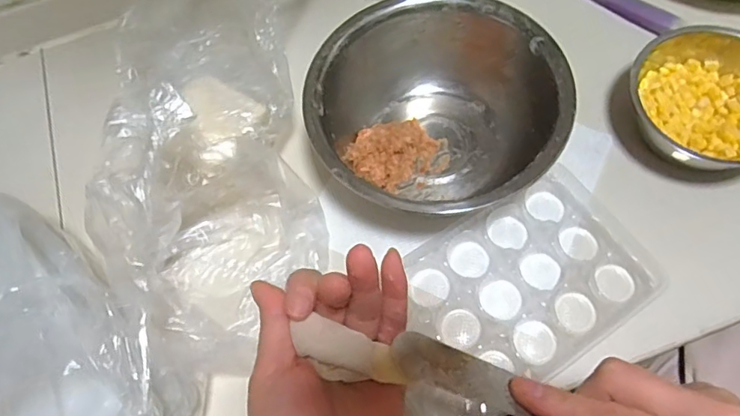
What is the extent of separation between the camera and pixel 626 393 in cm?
22.2

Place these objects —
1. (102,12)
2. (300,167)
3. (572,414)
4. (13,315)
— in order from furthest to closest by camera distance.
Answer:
(102,12) → (300,167) → (13,315) → (572,414)

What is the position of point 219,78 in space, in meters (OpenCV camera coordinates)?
(-0.139, -0.120, 0.482)

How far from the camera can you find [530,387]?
23.0 cm

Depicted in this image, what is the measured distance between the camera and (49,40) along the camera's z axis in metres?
0.595

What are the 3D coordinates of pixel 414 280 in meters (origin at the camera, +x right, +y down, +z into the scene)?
(0.039, 0.064, 0.437)

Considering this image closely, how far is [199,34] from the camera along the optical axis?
0.522 m

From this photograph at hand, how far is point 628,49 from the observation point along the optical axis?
524mm

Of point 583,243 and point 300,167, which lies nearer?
point 583,243

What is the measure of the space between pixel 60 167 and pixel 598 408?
0.531m

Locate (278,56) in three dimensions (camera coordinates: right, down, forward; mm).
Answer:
(-80, -133, 455)

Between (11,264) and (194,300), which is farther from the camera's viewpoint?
(194,300)

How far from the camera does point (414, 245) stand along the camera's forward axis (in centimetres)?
44.3

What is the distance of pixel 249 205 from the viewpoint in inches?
17.58

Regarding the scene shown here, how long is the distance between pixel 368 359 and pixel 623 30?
46.3 cm

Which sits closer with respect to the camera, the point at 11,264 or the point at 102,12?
the point at 11,264

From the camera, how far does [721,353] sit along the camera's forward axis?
46.9 cm

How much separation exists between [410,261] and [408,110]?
0.478ft

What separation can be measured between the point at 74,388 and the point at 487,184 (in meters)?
0.363

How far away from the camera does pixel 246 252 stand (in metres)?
0.458

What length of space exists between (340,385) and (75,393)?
0.211 metres

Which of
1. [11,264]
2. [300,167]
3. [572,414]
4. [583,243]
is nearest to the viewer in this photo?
[572,414]

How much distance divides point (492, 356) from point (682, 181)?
0.242 m
